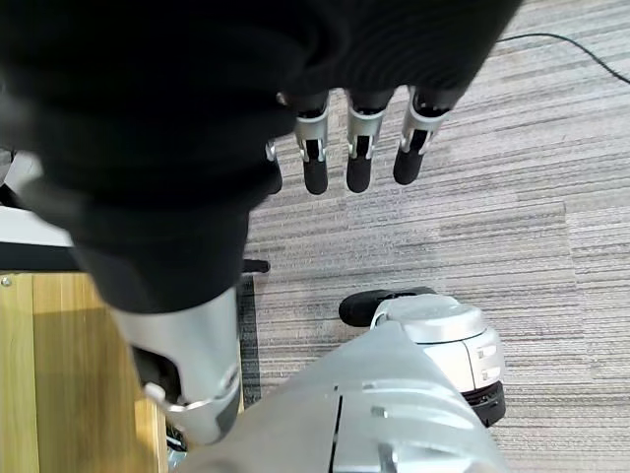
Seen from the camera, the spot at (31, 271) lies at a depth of twenty-four centimetres.
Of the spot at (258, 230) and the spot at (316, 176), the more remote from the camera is the spot at (258, 230).
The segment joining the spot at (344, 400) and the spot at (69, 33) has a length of thirteen centimetres.
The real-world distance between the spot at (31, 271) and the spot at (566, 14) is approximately eighty-three centimetres.
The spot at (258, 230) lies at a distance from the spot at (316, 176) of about forty-seven centimetres.
